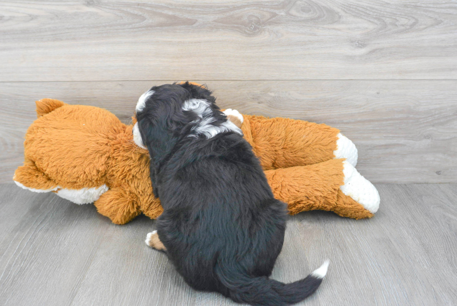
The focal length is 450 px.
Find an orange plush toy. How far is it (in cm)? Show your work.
Pixel: (125, 180)
Edge pixels: (24, 154), (377, 191)
Apparent size = sqrt((377 - 24)**2 + (191 - 154)**2) = 355 px
Real size ~ 58.0 cm
Distance from the camera = focal length * real size / apparent size = 450 * 58.0 / 355 = 73.5 cm
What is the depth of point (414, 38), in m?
0.78
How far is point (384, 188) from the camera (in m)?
0.87
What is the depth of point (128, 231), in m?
0.74
